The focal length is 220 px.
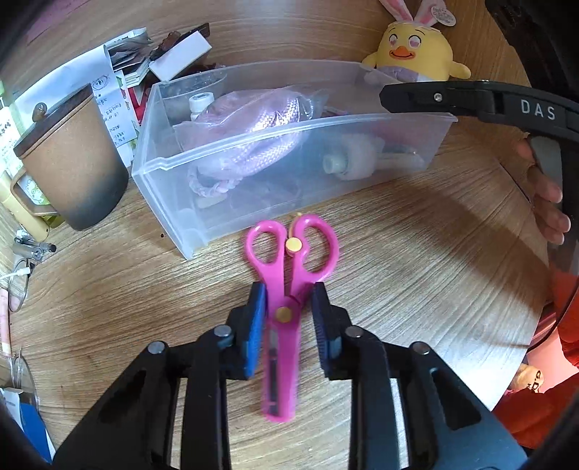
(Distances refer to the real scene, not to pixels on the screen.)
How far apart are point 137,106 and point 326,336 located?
0.267 m

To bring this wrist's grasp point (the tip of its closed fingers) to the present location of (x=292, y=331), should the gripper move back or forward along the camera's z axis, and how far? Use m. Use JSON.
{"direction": "back", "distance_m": 0.018}

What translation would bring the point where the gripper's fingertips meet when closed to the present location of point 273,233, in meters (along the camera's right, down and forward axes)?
(-0.011, -0.035, 0.023)

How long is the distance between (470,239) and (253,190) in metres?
0.196

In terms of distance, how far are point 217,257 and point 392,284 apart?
11.8 centimetres

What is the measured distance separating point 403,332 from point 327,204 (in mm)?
109

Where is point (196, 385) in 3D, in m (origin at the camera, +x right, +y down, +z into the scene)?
(-0.028, 0.045, 0.050)

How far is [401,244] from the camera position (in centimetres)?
15.3

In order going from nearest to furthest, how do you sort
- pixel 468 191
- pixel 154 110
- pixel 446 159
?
pixel 154 110, pixel 468 191, pixel 446 159

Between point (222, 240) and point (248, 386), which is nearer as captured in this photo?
point (248, 386)

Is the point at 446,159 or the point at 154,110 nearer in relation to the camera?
the point at 154,110

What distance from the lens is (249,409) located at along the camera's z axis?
3.54 inches

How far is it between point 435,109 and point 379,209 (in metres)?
0.094

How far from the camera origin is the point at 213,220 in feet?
0.417

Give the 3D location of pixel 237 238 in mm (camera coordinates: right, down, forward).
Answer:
(-36, 3, 151)

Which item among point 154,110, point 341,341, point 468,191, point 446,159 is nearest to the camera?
point 341,341

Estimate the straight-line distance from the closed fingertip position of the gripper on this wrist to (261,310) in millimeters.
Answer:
33

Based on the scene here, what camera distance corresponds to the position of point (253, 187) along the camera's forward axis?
12.2cm

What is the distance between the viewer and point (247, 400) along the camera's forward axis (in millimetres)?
93

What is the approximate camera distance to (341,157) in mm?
133

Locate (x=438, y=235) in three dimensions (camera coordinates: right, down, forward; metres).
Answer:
(0.126, 0.001, 0.159)

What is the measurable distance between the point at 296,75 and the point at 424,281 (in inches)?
9.73

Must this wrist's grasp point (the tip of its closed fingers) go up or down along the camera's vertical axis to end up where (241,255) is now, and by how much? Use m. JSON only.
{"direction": "up", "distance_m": 0.021}

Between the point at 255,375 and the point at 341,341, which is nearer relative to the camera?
the point at 341,341

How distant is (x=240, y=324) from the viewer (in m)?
0.085

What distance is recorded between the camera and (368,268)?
0.141 meters

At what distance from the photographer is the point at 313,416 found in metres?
0.089
